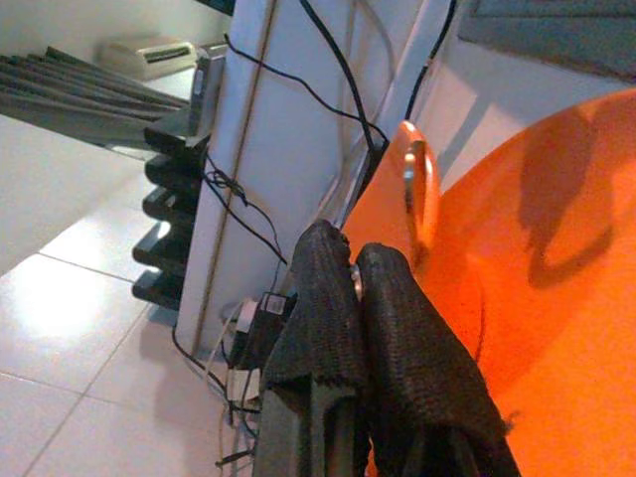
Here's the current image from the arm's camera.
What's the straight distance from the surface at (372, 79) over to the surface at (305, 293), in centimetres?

~46.7 cm

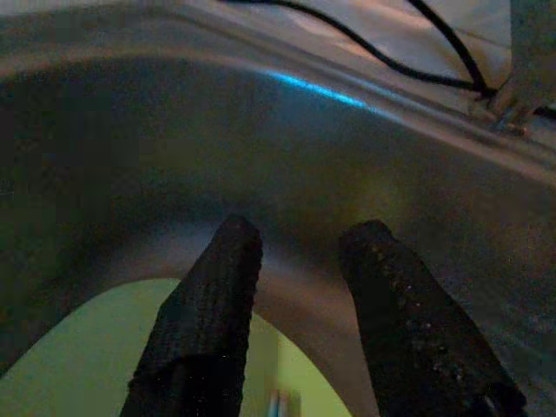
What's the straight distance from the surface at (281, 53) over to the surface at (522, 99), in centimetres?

~14.9 cm

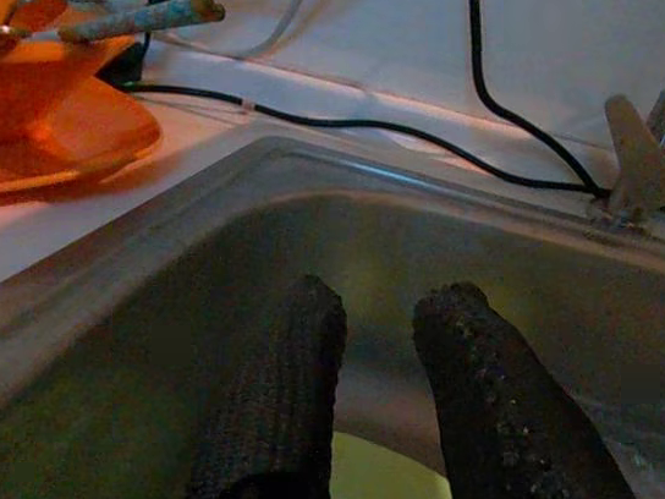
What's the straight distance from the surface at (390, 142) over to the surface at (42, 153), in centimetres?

~24.0 cm

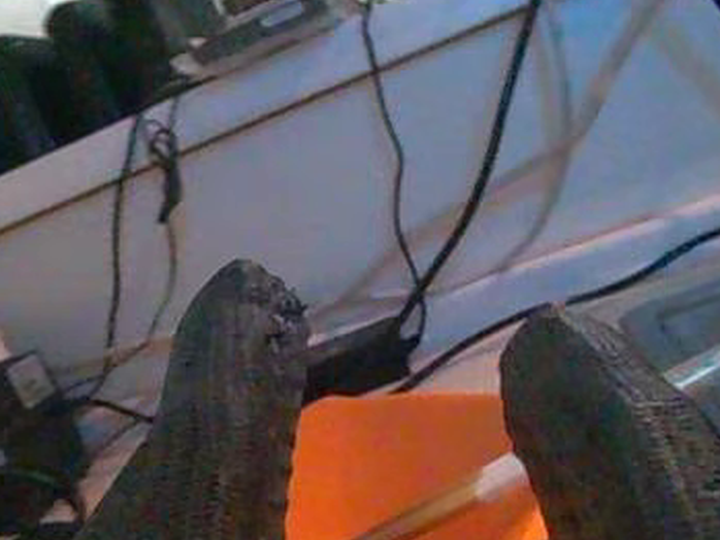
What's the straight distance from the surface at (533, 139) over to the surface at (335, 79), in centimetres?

~13.8 cm

